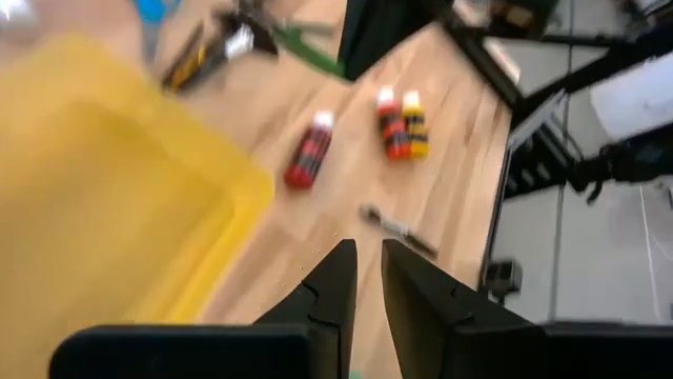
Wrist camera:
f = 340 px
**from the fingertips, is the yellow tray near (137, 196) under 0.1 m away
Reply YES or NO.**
NO.

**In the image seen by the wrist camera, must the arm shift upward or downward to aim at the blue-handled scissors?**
Up.

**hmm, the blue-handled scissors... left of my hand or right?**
Left.

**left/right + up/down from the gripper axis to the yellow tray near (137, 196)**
0.182 m to the left / 0.045 m down.

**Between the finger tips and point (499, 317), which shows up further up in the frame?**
The finger tips.

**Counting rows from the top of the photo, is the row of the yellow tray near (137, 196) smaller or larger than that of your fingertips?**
Smaller.

